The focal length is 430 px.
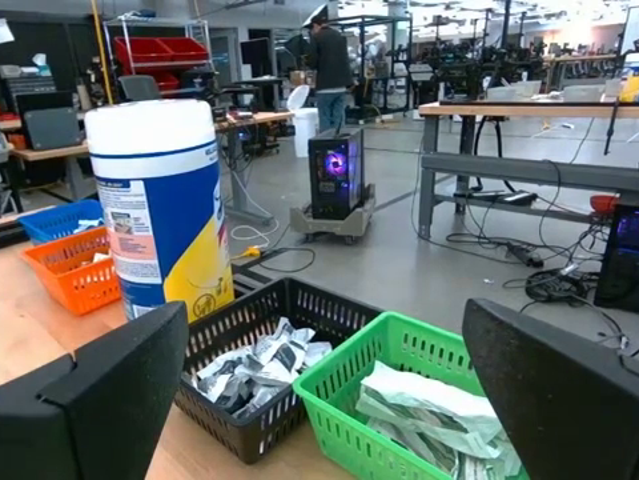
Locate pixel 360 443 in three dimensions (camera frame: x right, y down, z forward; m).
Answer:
(0.022, 0.113, 0.240)

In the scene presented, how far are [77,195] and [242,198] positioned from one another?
1198 mm

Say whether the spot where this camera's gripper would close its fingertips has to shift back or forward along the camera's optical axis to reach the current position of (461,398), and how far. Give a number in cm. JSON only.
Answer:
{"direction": "forward", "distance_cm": 15.1}

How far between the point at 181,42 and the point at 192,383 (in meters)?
4.517

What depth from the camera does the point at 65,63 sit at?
141.37 inches

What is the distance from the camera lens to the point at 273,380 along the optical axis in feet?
1.049

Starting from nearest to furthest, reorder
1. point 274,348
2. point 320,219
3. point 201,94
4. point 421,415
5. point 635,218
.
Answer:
point 421,415 < point 274,348 < point 635,218 < point 320,219 < point 201,94

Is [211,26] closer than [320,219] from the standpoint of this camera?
No

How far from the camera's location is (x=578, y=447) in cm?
7.4

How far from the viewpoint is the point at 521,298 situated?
7.046ft

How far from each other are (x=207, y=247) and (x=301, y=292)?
9.4 centimetres

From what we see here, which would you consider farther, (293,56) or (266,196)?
(293,56)

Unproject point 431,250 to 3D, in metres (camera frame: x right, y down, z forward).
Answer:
(0.675, 0.061, 2.677)

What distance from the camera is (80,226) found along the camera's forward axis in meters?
0.589

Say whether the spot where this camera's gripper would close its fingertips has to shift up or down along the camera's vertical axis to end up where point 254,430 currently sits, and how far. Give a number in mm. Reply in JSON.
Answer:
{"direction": "down", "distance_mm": 97}

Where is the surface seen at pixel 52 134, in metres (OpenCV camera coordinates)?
(-1.229, -0.488, 1.876)

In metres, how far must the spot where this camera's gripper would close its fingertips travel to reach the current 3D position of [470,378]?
0.226

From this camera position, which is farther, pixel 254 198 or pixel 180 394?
pixel 254 198

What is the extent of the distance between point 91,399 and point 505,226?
3168 millimetres

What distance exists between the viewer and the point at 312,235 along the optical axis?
2.805 metres

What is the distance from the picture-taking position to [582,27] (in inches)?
122.77

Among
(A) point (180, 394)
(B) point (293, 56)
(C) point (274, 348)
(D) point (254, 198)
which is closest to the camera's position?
(A) point (180, 394)

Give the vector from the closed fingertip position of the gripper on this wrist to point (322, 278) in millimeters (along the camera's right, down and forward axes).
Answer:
(12, 188, 2247)

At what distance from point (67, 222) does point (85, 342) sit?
11.01 inches

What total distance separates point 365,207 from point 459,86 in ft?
3.156

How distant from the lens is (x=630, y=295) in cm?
191.3

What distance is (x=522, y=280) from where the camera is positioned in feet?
7.564
